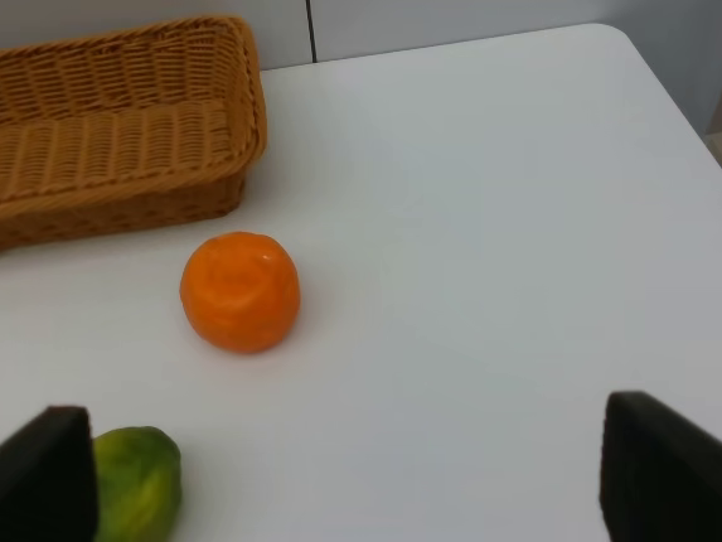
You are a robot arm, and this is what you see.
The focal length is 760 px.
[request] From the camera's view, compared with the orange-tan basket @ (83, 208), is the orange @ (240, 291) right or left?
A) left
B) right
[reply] B
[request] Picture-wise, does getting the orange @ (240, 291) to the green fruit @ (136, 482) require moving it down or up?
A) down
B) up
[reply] A
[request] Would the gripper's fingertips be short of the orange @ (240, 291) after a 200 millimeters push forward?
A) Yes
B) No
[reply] A
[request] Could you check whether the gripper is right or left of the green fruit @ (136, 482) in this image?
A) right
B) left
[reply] A
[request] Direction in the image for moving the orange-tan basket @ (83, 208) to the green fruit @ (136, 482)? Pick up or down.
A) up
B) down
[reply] B
